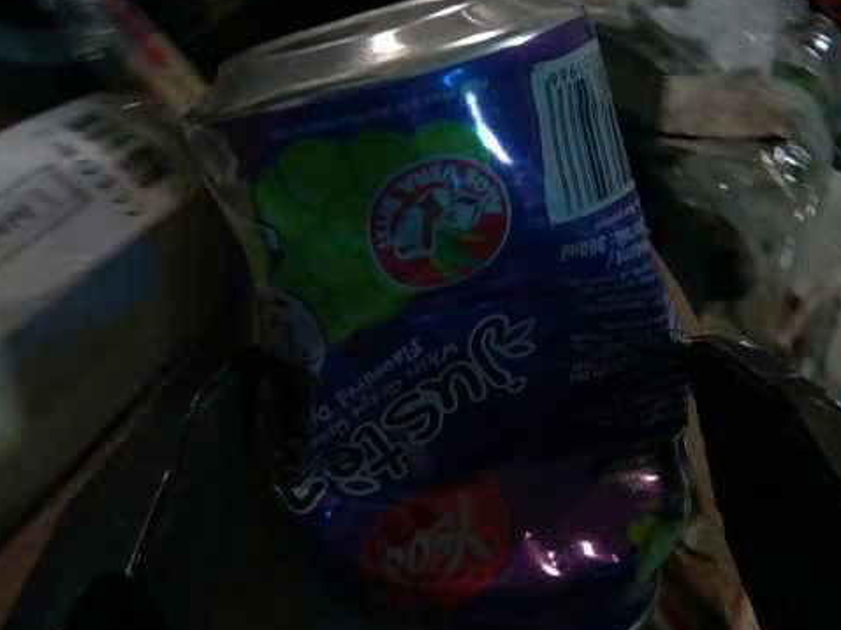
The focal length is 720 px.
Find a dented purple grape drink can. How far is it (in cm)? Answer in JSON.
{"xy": [417, 168], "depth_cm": 8.4}
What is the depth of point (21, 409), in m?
0.092
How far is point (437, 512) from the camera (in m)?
0.093
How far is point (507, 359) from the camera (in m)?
0.093
